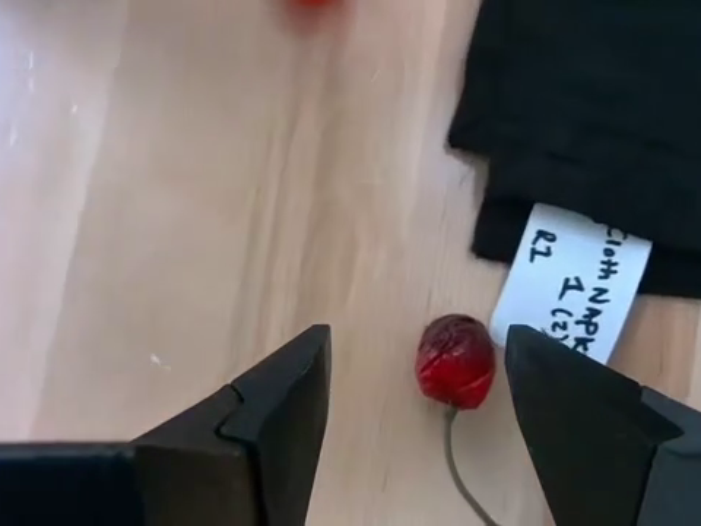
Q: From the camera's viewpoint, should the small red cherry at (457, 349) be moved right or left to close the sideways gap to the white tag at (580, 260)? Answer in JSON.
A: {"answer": "right"}
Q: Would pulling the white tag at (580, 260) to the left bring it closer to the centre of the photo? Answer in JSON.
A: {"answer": "yes"}
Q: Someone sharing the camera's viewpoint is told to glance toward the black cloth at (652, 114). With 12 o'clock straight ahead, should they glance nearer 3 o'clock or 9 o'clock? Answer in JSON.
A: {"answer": "3 o'clock"}
